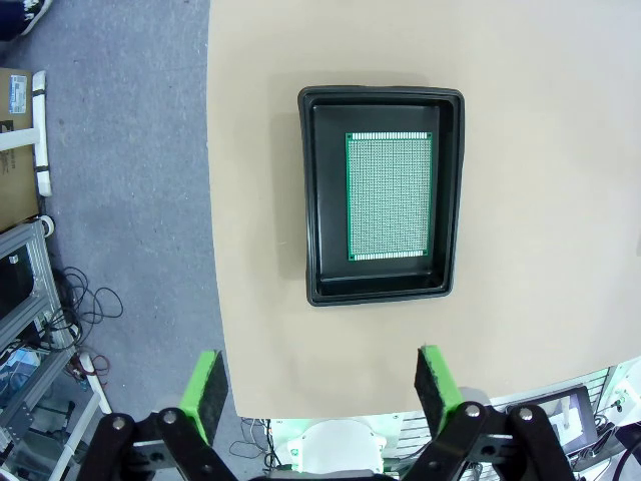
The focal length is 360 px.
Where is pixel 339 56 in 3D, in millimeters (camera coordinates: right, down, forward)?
(16, -162, 281)

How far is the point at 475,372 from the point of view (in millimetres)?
411

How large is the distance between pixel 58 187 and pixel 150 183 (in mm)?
419

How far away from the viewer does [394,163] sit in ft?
1.030

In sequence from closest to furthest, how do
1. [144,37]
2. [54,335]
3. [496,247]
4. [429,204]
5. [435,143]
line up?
[435,143] → [429,204] → [496,247] → [144,37] → [54,335]

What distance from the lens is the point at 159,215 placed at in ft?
3.891

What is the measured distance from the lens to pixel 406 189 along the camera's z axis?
1.061 ft

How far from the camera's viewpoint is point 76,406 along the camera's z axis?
151.2 centimetres

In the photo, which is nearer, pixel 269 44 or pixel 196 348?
pixel 269 44

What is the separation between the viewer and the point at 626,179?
33.4 centimetres

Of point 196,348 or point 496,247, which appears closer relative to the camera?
point 496,247

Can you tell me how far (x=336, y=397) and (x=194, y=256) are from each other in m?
0.974

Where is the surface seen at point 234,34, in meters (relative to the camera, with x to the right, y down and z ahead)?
(-0.074, -0.182, 0.268)

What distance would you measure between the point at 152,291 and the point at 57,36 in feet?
3.521

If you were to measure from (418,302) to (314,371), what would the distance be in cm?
13.9

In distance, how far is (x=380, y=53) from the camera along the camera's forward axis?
28.1 centimetres

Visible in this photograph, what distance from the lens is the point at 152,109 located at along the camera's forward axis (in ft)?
3.453

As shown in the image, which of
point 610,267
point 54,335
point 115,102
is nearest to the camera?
point 610,267

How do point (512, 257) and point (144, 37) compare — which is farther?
point (144, 37)

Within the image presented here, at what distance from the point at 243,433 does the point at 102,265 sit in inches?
40.12

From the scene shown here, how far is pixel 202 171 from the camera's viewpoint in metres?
1.142

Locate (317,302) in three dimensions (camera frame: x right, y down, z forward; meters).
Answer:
(-0.002, 0.052, 0.325)

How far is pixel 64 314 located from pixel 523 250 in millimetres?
1564
